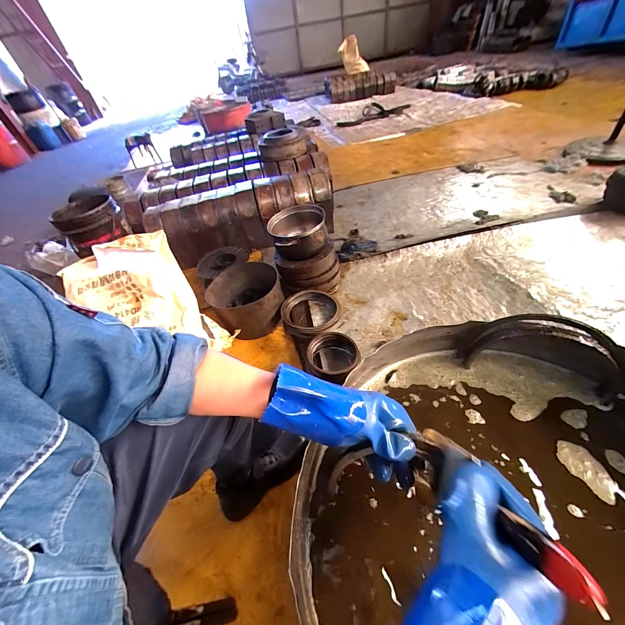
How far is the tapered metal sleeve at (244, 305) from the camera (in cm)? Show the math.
Opposite edges: (205, 298), (284, 298)
Real size ≈ 29.3 cm
Size in pixels = 284 - 205 = 79 px
Focal length ≈ 270 px
Distance from the camera = focal length · real size / size in pixels = 270 · 29.3 / 79 = 100.1 cm
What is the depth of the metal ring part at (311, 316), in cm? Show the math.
Opposite edges: (280, 313), (342, 313)
Real size ≈ 21.7 cm
Size in pixels = 342 - 280 = 62 px
Distance from the camera = focal length · real size / size in pixels = 270 · 21.7 / 62 = 94.5 cm
